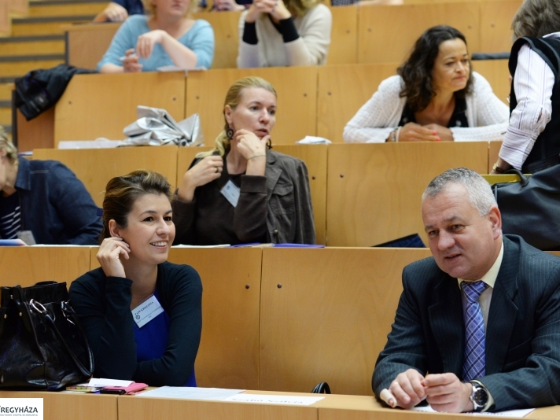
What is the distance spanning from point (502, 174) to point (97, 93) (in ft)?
13.0

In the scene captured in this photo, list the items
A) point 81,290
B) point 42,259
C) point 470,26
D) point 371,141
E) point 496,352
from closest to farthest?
point 496,352 < point 81,290 < point 42,259 < point 371,141 < point 470,26

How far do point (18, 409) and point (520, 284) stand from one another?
1235 millimetres

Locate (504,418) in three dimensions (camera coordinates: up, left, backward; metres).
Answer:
(-0.41, -0.44, -3.05)

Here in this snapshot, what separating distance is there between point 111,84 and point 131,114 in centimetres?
20

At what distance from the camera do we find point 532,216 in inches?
175

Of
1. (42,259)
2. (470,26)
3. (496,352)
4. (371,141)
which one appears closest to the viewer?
(496,352)

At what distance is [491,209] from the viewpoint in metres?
3.80

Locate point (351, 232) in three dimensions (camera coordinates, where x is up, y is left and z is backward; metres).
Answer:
(-0.09, -0.30, -6.53)

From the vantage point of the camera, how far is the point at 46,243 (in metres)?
6.39

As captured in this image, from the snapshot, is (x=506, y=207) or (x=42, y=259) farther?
(x=42, y=259)

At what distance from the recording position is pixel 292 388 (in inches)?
198

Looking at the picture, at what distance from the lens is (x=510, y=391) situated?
10.9 ft

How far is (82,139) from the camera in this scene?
331 inches

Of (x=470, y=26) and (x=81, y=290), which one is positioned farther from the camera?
(x=470, y=26)

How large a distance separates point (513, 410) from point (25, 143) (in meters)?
6.09

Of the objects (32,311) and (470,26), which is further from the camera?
(470,26)

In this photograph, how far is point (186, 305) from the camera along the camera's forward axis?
438cm

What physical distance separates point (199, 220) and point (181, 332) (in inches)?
73.4

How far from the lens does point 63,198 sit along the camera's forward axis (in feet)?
21.0

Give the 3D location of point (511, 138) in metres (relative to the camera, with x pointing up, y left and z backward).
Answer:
(0.23, -0.73, -4.92)

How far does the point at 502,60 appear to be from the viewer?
7766mm

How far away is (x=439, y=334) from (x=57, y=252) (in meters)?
2.00
